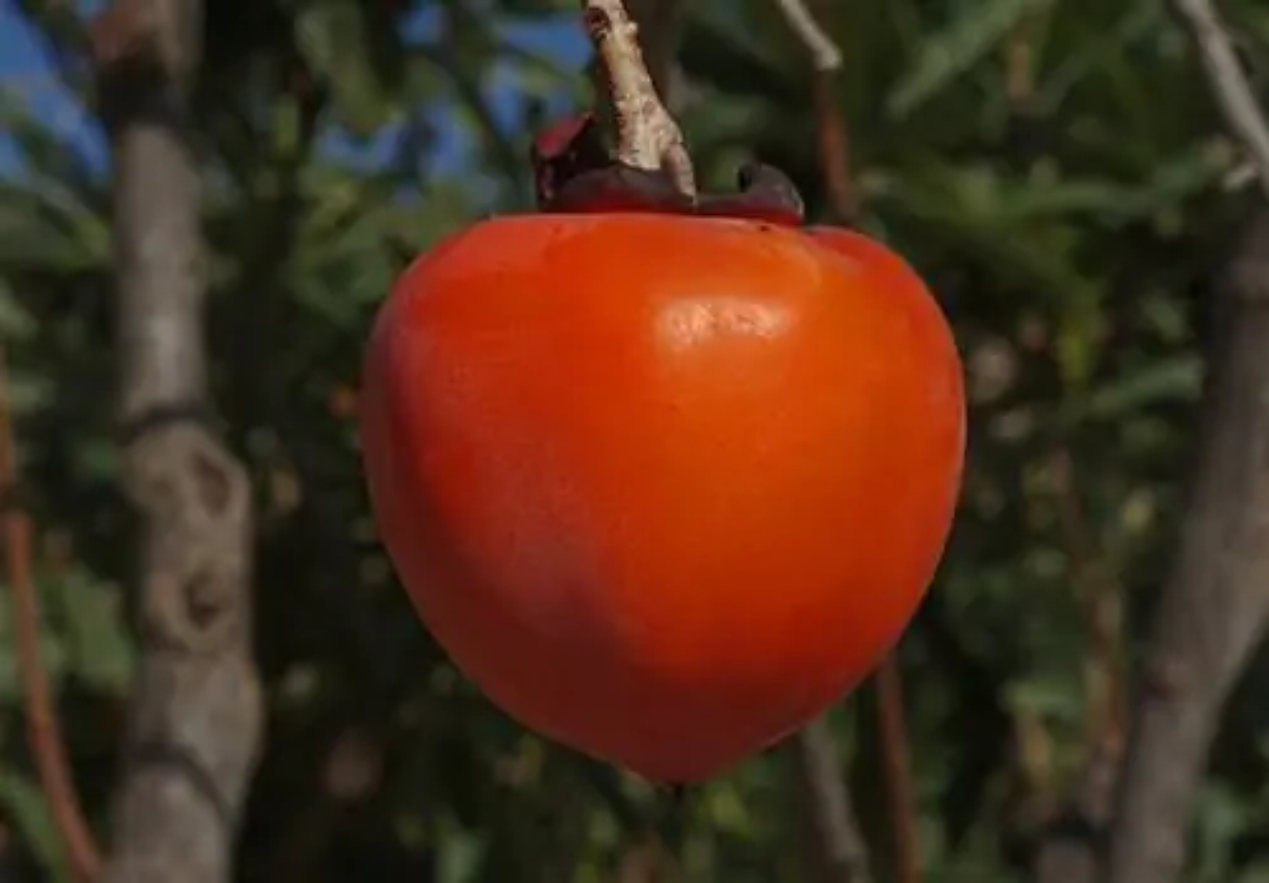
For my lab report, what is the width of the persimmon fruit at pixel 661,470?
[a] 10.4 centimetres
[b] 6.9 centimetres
[b] 6.9 centimetres
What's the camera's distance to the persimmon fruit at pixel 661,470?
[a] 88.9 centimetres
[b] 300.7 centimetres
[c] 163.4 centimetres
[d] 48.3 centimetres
[d] 48.3 centimetres
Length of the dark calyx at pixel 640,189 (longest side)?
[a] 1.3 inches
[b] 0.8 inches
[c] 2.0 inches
[a] 1.3 inches
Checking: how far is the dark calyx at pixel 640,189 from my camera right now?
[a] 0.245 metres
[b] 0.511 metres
[b] 0.511 metres
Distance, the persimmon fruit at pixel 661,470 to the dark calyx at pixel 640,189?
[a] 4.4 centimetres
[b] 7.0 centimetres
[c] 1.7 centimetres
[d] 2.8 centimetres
[a] 4.4 centimetres
